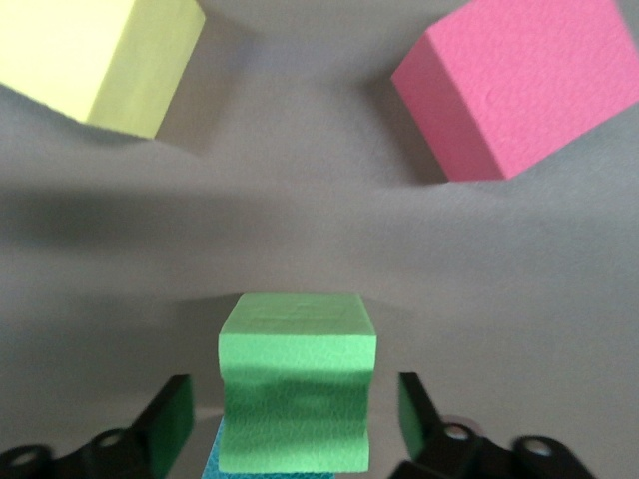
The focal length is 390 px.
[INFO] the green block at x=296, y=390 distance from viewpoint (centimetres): 14.5
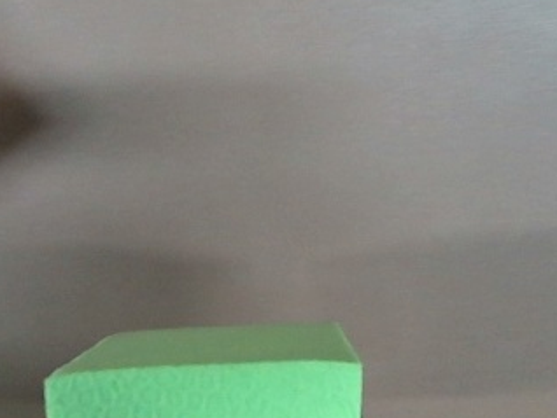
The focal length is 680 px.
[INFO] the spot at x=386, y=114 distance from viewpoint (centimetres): 26.2
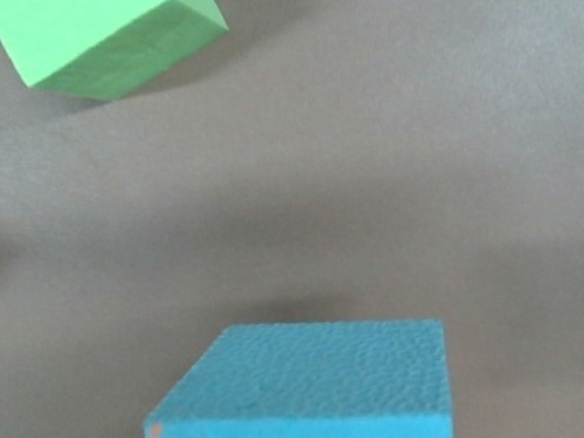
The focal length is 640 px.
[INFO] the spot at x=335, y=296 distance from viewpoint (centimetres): 28.3
